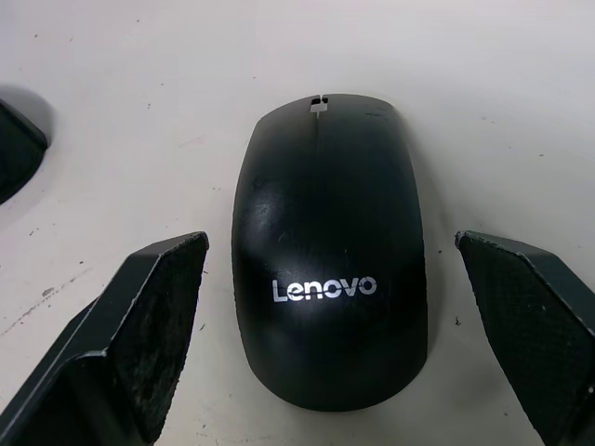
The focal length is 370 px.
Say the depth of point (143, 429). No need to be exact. 6 cm
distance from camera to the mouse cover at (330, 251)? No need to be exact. 9 cm
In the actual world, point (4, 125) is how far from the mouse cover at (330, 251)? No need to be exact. 16 cm
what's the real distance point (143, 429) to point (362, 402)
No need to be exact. 5 cm
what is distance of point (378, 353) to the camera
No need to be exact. 9 cm
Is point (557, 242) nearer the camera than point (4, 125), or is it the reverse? Point (557, 242)
